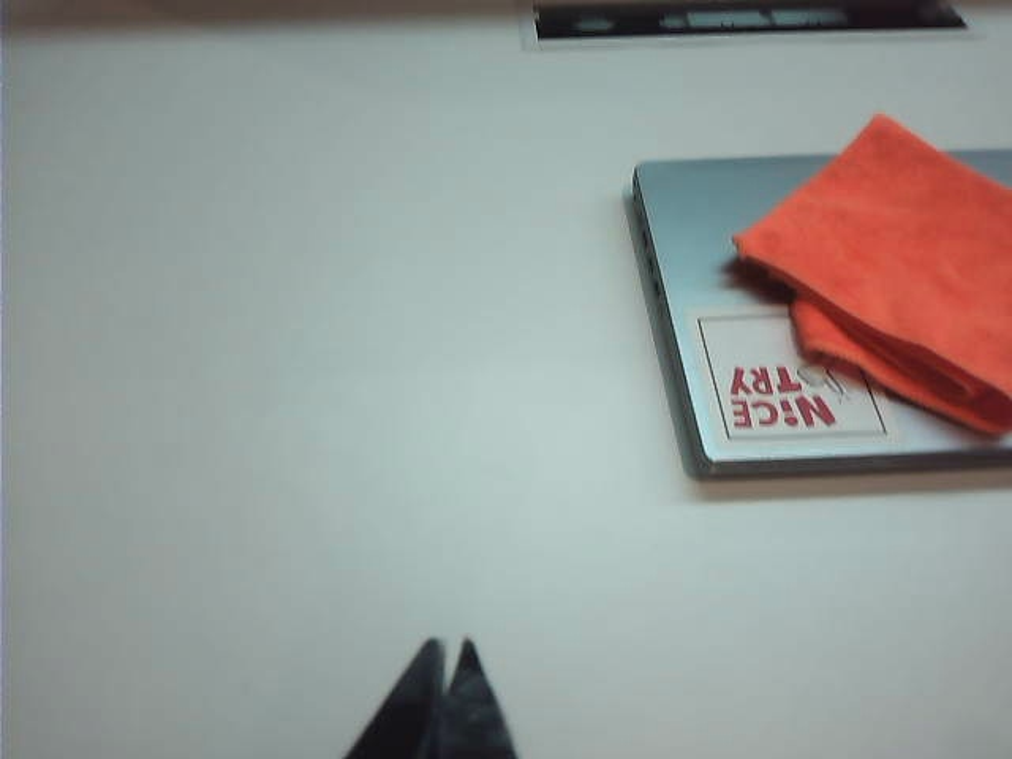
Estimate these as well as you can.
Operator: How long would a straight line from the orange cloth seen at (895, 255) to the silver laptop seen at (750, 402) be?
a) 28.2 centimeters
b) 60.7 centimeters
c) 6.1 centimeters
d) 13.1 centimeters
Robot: d
